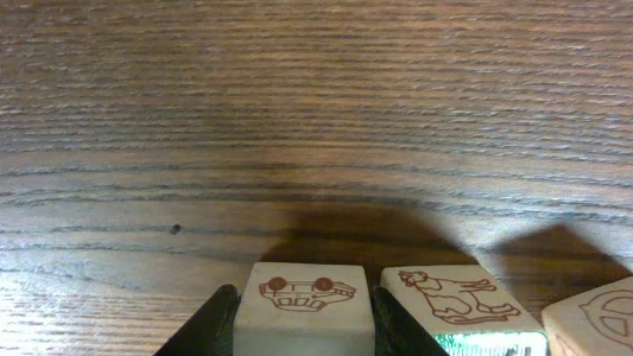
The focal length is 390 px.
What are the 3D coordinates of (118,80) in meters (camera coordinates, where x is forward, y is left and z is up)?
(0.097, 0.052, 0.026)

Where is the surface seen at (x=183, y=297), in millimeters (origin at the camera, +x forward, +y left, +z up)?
(113, 39, -35)

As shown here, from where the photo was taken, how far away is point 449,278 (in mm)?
106

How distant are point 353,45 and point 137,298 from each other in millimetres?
95

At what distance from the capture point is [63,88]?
0.318ft

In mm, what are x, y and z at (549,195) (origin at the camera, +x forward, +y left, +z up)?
(110, -65, -5)

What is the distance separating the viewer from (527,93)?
0.339ft

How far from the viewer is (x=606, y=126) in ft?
0.349

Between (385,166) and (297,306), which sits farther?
(385,166)

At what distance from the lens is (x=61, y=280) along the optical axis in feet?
0.360

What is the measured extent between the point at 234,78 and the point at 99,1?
0.038 metres

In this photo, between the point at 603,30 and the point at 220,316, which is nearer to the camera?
the point at 220,316

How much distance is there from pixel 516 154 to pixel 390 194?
3.6 cm

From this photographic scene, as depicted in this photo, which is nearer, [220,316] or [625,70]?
[220,316]

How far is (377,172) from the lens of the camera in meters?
0.107

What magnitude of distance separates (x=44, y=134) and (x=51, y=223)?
0.025 metres

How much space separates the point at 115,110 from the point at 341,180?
0.207 feet

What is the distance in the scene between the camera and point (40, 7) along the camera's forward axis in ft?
0.302

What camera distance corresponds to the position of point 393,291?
0.101 metres

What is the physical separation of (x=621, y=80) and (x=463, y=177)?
0.048 meters

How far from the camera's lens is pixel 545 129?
0.106 metres
